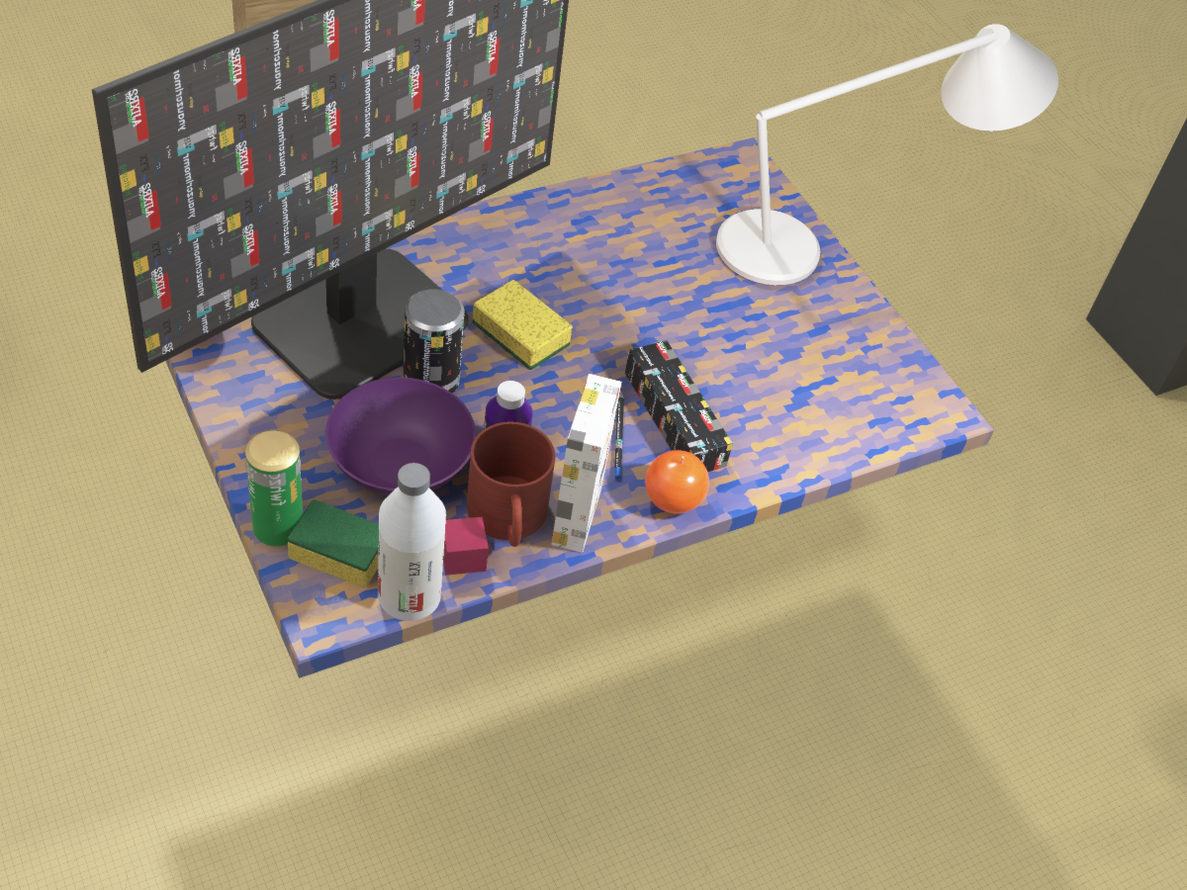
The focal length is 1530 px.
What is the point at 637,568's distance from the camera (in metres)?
2.630

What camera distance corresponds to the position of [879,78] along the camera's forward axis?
1.842 m

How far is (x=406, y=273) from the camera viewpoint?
189.5 centimetres

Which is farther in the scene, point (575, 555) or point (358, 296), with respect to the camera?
point (358, 296)

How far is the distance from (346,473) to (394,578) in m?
0.157

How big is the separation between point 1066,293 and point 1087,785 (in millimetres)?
1171

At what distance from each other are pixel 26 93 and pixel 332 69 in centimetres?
200.2

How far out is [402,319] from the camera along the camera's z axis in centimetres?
184.2

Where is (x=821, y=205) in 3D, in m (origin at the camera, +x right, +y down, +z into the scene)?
(0.492, -0.518, 3.314)

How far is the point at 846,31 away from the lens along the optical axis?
3.754m

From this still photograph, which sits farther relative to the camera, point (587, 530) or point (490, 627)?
point (490, 627)

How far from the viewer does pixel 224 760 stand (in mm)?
2311

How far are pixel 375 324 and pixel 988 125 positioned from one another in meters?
0.801

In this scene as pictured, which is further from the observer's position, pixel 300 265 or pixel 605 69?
pixel 605 69

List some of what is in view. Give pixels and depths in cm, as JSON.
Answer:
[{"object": "sponge", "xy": [521, 324], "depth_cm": 182.6}, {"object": "block", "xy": [465, 546], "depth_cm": 159.7}]

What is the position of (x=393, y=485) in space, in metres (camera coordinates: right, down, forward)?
(-0.220, 0.044, 1.685)

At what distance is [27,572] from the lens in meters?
2.488

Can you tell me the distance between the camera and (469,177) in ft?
5.927
